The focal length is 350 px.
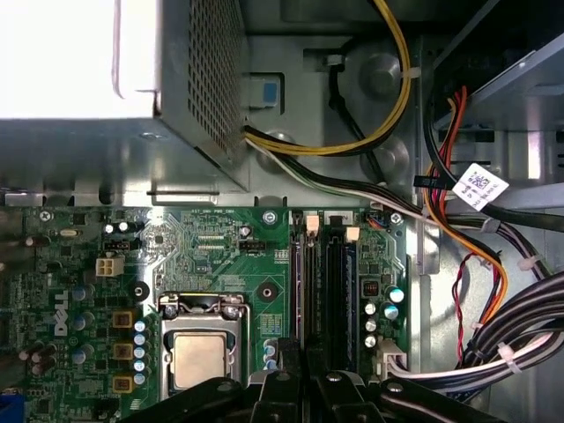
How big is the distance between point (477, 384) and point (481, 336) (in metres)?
0.020

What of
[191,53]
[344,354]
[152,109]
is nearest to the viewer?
[152,109]

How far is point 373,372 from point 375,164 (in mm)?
117

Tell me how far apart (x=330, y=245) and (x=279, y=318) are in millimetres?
52

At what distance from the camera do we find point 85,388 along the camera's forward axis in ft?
0.658

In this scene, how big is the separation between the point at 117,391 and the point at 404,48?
231 millimetres

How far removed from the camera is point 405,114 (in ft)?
0.698

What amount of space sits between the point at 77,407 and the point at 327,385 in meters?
0.174

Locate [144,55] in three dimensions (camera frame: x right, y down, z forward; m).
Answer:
(-0.024, -0.029, 0.062)

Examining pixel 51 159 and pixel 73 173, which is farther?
pixel 73 173

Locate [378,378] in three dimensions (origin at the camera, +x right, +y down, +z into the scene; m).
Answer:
(0.052, 0.087, 0.184)

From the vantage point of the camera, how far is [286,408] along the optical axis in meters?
0.087

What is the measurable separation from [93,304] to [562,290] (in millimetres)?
230

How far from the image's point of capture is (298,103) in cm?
21.5

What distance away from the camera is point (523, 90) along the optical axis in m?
0.146

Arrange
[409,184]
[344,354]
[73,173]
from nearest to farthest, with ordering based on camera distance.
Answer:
[73,173] → [344,354] → [409,184]

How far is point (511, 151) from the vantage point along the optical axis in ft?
0.682

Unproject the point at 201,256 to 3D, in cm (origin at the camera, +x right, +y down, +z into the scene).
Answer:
(-4.6, 2.4, 20.3)

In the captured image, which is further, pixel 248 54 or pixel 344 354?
pixel 248 54

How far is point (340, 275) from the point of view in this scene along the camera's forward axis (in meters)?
0.192

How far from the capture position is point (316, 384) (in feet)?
0.353

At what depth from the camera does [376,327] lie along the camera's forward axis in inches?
7.54
